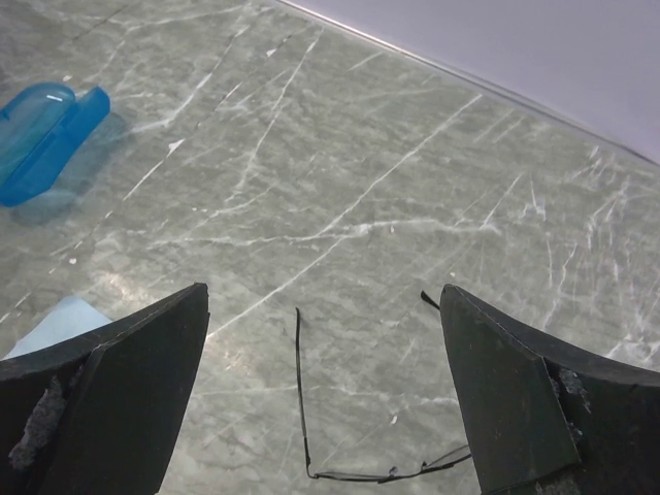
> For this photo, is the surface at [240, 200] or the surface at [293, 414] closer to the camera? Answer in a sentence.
Of the surface at [240, 200] and the surface at [293, 414], the one in front from the camera's view is the surface at [293, 414].
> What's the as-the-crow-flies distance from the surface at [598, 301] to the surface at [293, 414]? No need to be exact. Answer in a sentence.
The surface at [598, 301] and the surface at [293, 414] are 32 cm apart.
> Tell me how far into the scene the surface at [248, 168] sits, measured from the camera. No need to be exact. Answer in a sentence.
The z-distance from the camera to the surface at [248, 168] is 45 cm.
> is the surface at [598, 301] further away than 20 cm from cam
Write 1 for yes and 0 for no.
1
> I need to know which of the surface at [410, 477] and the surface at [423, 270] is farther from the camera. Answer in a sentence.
Out of the surface at [410, 477] and the surface at [423, 270], the one further from the camera is the surface at [423, 270].
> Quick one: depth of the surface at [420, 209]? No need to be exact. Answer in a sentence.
Along the camera's viewing axis, the surface at [420, 209] is 44 cm out.
